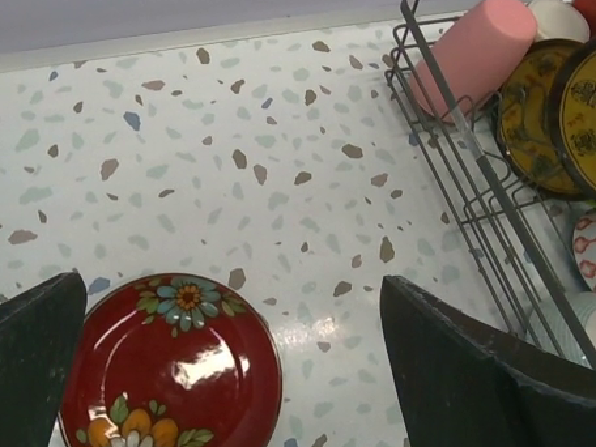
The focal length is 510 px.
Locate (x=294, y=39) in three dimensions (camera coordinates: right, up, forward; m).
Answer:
(-0.004, 0.196, 0.537)

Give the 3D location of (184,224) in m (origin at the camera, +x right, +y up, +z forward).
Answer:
(-0.096, 0.000, 0.428)

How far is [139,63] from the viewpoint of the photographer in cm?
47.4

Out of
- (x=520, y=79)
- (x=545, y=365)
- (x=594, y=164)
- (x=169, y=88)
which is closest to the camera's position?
(x=545, y=365)

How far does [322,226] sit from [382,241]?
2.28 inches

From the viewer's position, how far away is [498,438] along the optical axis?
3.23 inches

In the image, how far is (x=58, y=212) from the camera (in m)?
0.402

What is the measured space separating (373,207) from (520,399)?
1.357 ft

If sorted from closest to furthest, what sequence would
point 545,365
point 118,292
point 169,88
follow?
point 545,365 < point 118,292 < point 169,88

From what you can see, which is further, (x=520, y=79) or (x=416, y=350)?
(x=520, y=79)

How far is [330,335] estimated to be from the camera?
428 mm

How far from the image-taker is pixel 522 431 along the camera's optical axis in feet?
0.246

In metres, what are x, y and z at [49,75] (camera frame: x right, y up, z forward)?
(-0.229, 0.136, 0.444)

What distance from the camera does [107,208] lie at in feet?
1.360

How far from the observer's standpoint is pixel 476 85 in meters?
0.467

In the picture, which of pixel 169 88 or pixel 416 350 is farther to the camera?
pixel 169 88

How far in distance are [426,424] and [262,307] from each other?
313 mm

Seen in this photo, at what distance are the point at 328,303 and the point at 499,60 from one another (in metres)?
0.255

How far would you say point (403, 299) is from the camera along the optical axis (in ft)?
0.427

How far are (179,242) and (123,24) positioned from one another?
0.726ft

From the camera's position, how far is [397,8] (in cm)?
60.1

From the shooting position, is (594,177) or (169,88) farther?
(169,88)

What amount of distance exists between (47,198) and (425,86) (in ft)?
1.177
